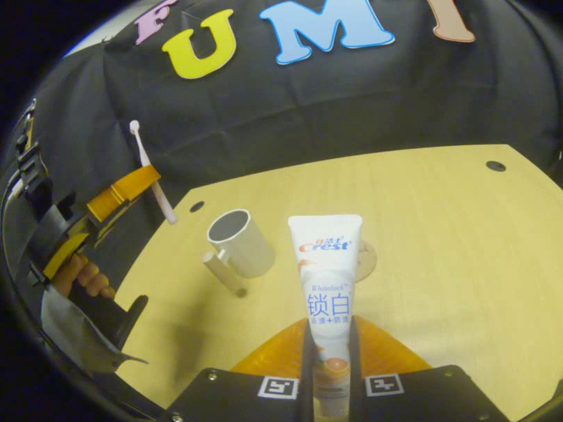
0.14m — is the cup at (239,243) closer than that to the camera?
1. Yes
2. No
2
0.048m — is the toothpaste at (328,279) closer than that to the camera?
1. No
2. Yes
1
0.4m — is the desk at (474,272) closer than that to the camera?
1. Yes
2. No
1
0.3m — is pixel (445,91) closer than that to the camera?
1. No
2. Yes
1
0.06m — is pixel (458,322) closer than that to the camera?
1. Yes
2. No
2
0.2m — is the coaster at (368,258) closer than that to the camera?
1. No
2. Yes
1
